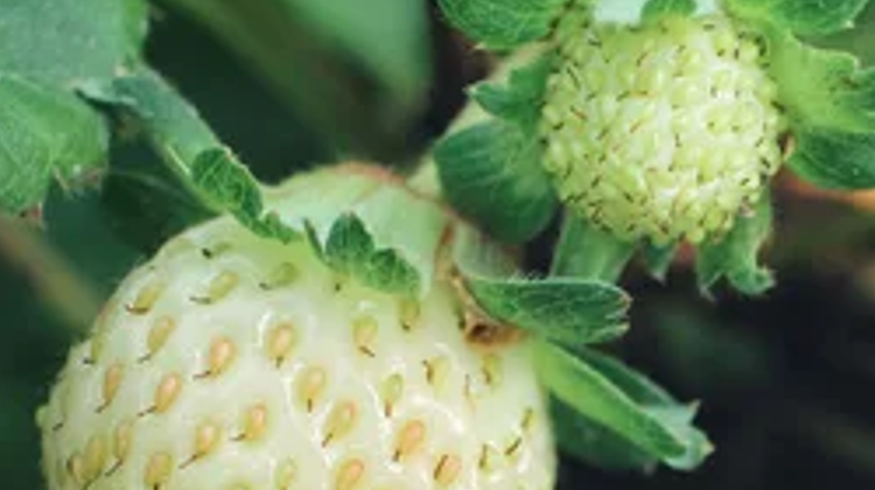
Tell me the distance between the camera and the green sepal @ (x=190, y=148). About 14.9 centimetres from the camera.
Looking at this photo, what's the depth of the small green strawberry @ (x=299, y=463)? The small green strawberry @ (x=299, y=463) sits about 14.4 centimetres away.
